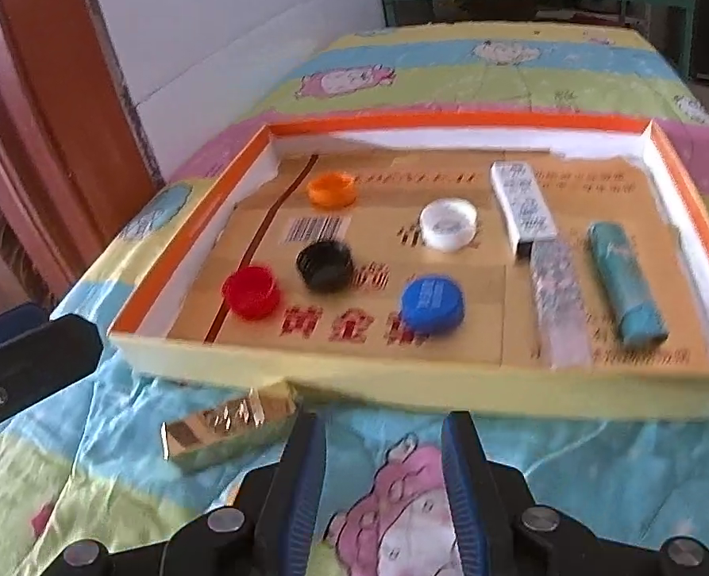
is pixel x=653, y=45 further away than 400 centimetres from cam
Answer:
no
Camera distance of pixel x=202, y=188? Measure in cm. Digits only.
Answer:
38.7
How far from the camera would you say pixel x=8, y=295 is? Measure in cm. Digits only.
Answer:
50.3
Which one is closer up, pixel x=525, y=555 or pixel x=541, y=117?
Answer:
pixel x=525, y=555
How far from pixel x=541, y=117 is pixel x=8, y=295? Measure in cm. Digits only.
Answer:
61.5
